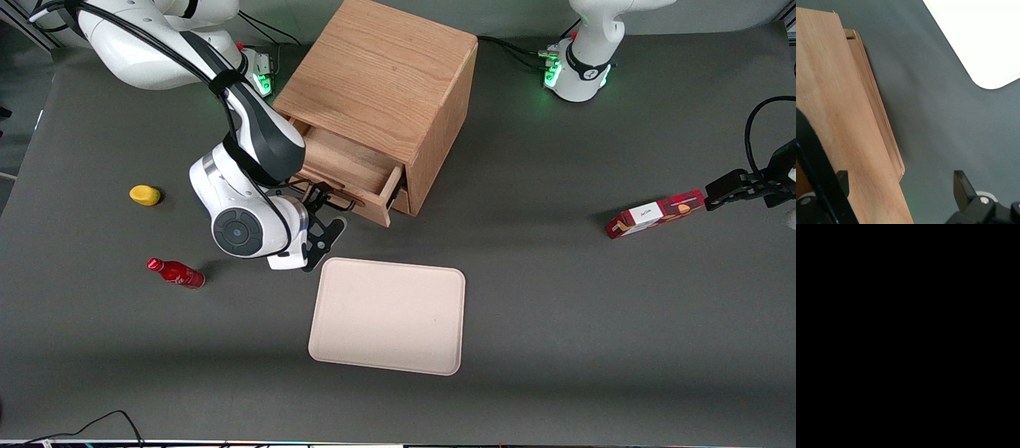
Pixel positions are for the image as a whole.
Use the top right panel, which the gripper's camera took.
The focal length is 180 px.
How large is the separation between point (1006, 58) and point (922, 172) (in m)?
0.301

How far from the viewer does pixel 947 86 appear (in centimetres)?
33.2

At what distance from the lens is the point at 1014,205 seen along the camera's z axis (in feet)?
0.294

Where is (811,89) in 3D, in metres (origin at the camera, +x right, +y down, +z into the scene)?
(-0.076, -0.018, 0.143)

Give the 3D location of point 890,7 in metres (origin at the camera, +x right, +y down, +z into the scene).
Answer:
(-0.030, -0.185, 0.316)

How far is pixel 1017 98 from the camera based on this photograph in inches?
11.62

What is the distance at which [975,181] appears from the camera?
387mm

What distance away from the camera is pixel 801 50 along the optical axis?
0.140m

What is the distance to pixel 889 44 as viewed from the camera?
0.344 metres

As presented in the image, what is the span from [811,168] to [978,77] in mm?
284

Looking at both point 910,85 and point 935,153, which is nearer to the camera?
point 910,85

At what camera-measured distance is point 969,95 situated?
0.323 metres

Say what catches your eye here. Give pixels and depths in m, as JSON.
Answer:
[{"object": "beige tray", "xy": [1001, 37], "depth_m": 0.270}, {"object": "handle", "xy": [805, 145], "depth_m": 0.091}]

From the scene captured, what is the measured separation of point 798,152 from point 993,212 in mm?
102

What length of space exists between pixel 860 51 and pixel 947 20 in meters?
0.171

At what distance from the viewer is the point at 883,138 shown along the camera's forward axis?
386 millimetres

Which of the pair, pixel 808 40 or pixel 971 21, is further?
pixel 971 21

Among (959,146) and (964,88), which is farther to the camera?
(959,146)
